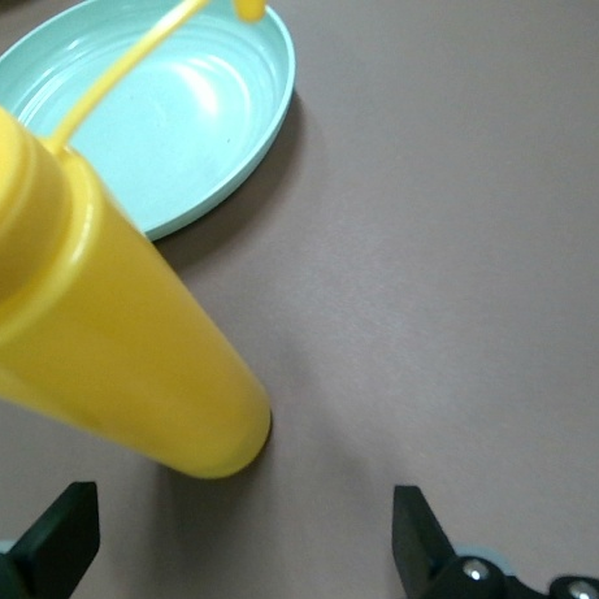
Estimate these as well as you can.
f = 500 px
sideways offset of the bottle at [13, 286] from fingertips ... 3.0 cm left.
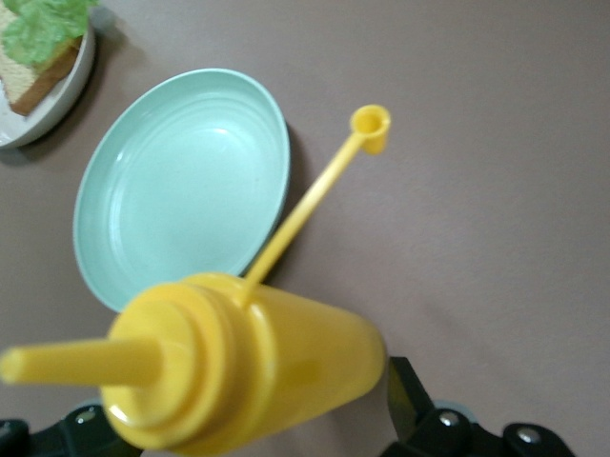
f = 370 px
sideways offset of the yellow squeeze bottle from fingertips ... 1.0 cm left.
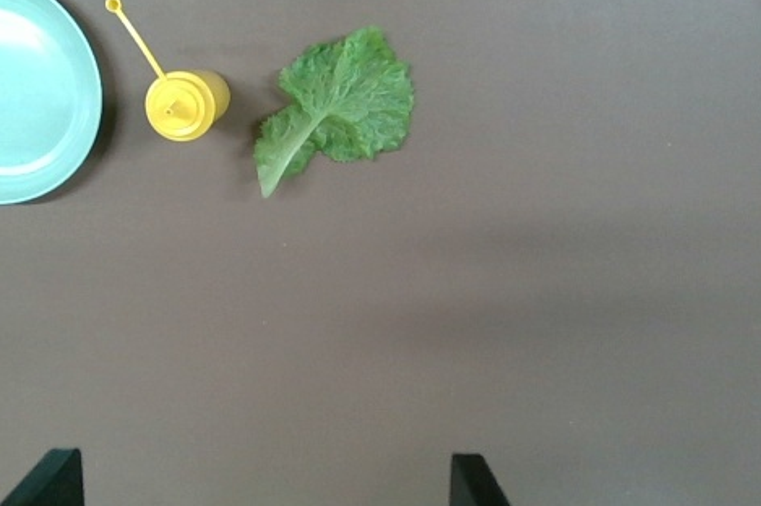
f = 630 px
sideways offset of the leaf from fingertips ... 4.7 cm right.
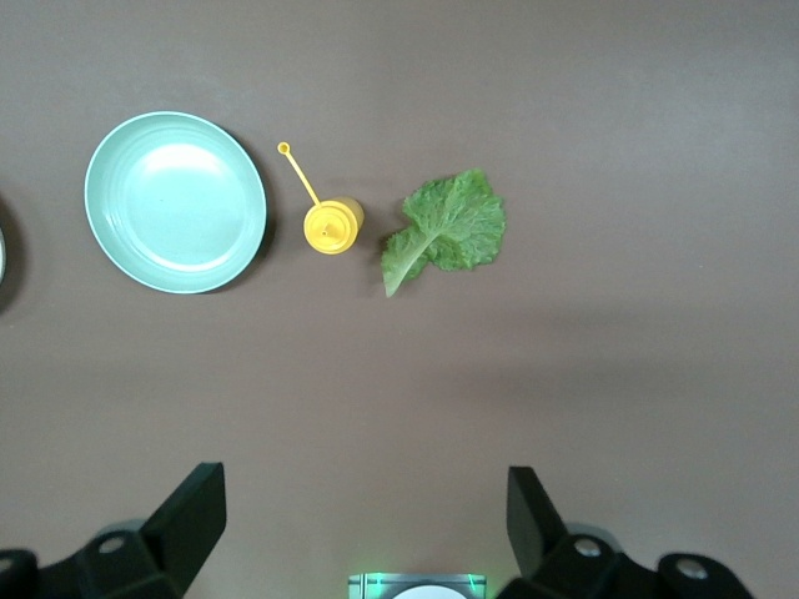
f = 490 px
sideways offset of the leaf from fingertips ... 7.5 cm right.
